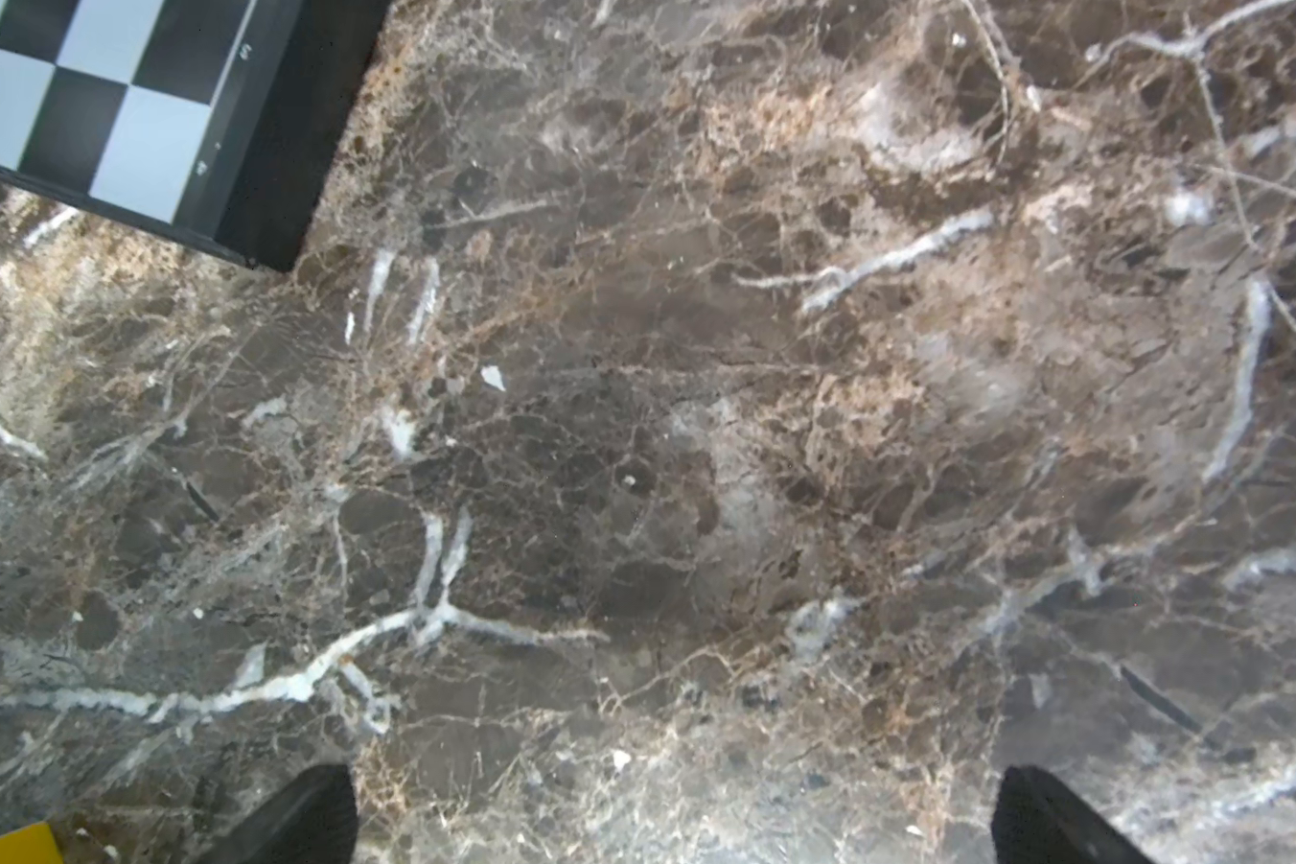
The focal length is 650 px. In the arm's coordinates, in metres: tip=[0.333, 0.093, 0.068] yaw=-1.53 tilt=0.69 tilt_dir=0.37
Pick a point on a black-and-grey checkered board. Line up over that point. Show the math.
Black-and-grey checkered board: at (38, 11)
Going straight down, the gripper lands at: (739, 701)
Gap right in the image ≈ -0.207 m
Gap up in the image ≈ 0.183 m
Image right, in the arm's axes = (cos(yaw), sin(yaw)) = (cos(-1.53), sin(-1.53)) = (0.041, -0.999)
Image up, in the arm's axes = (-sin(yaw), cos(yaw)) = (0.999, 0.041)
Move = gap right * image right + gap up * image up = -0.207 * (0.041, -0.999) + 0.183 * (0.999, 0.041) = (0.174, 0.214) m
Target = tip + move = (0.333, 0.093) + (0.174, 0.214) = (0.507, 0.307) m
Distance to move = sqrt(0.174^2 + 0.214^2) = 0.276 m
Already lined up (within 0.02 m)? 0.276 >= 0.02, so no
